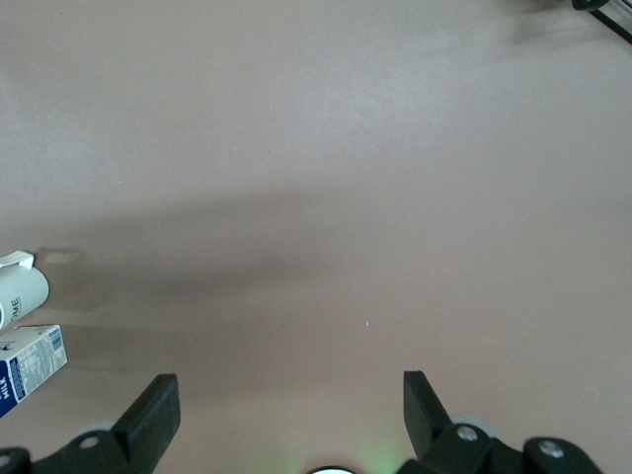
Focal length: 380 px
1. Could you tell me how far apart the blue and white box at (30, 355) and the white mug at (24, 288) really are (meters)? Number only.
0.098
